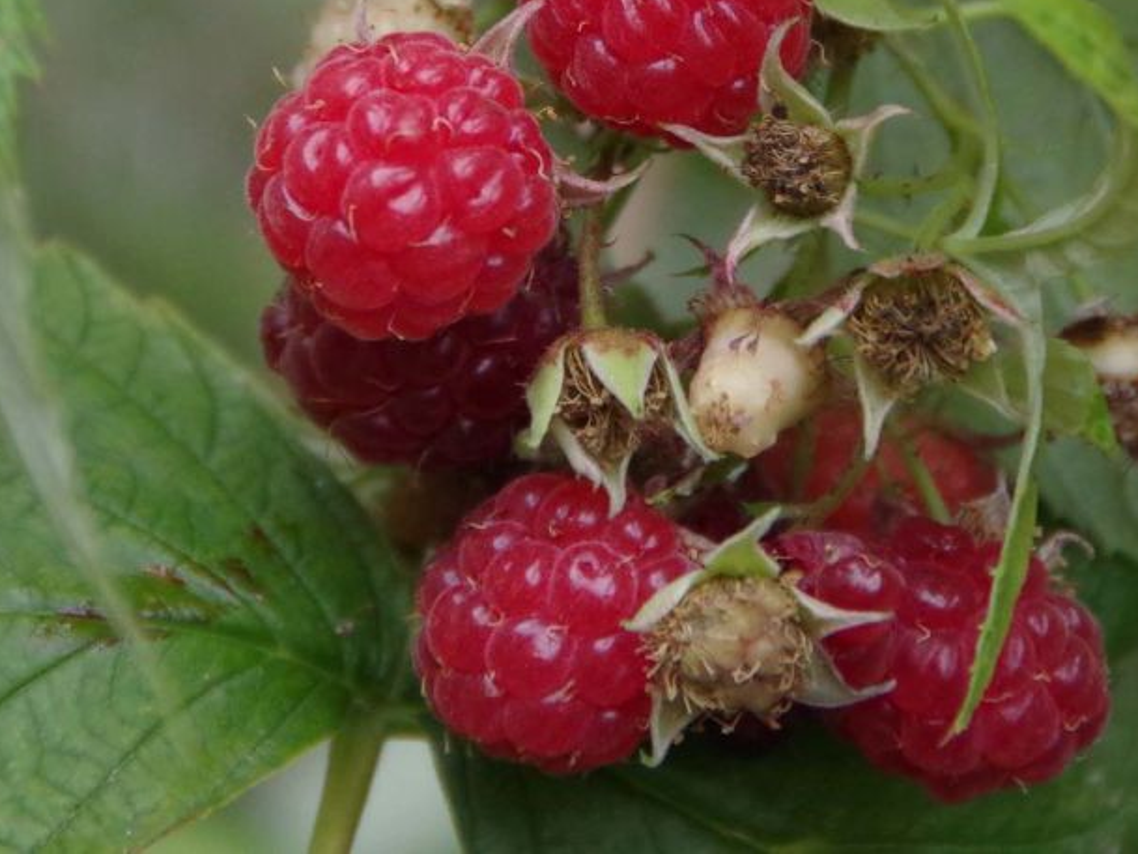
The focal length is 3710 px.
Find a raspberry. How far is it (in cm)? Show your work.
Pixel: (940, 660)
Edges: (795, 533), (1079, 754)
Size in the image = sqrt((1079 - 795)^2 + (754 - 533)^2) = 360 px
Physical size ≈ 2.1 cm
Depth = focal length * physical size / size in the image = 3710 * 2.1 / 360 = 21.6 cm
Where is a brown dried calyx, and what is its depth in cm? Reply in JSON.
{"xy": [1135, 367], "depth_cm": 21.5}
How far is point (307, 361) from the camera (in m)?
0.21
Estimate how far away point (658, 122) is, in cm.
20.1
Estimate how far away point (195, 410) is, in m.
0.23
